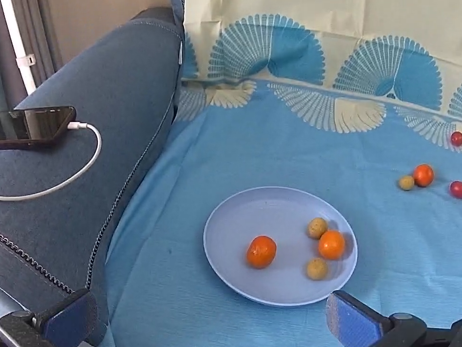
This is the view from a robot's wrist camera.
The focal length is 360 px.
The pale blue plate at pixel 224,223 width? 8 in.
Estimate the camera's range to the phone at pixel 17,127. 15 in.
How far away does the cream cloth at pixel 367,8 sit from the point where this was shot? 24 in.
